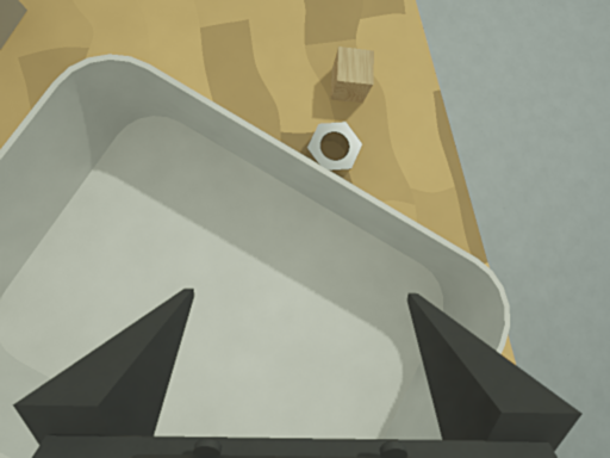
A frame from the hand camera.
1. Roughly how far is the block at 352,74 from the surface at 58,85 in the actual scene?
19.8 centimetres.
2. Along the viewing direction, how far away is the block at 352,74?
25.8 centimetres.
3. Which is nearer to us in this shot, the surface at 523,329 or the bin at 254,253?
The bin at 254,253.
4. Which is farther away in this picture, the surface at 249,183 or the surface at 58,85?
The surface at 249,183.
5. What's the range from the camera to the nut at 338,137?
27.1 centimetres.
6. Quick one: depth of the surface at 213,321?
25.0 centimetres.
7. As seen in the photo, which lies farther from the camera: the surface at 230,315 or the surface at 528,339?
The surface at 528,339.
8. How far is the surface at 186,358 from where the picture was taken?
24.5 centimetres.
